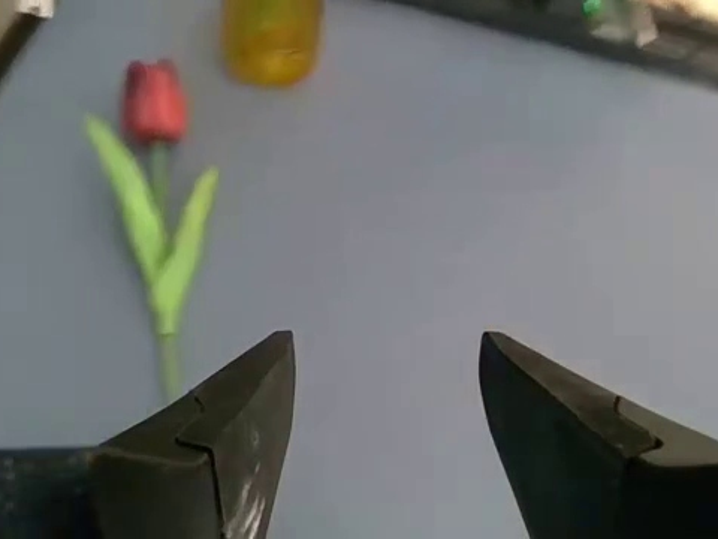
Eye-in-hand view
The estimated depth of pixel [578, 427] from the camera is 69 millimetres.
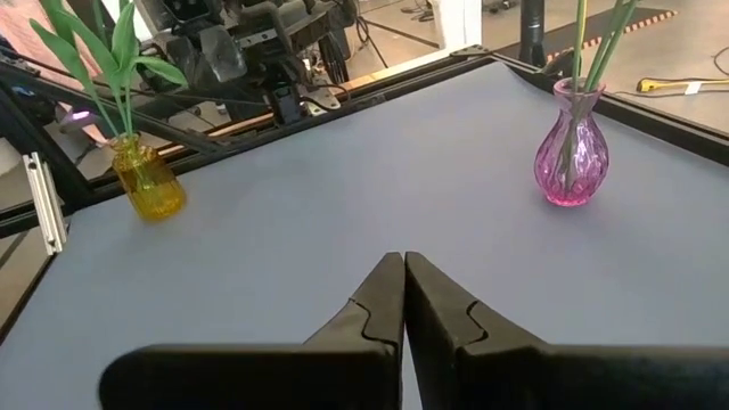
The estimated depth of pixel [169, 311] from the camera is 361 millimetres.
